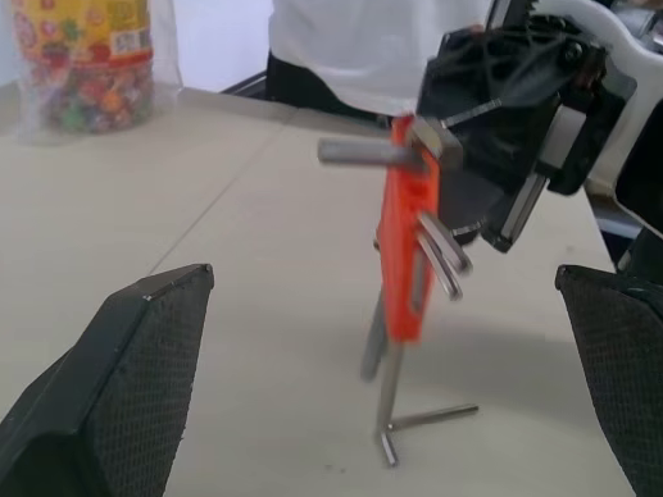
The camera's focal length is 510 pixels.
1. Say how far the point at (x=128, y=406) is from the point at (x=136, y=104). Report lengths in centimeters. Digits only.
63
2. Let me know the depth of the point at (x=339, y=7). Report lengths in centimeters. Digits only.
66
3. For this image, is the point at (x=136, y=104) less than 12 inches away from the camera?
No.
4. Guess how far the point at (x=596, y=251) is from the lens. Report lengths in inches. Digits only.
20
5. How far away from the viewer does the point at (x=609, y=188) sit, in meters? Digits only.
0.18
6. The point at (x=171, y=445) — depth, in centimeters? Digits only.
8
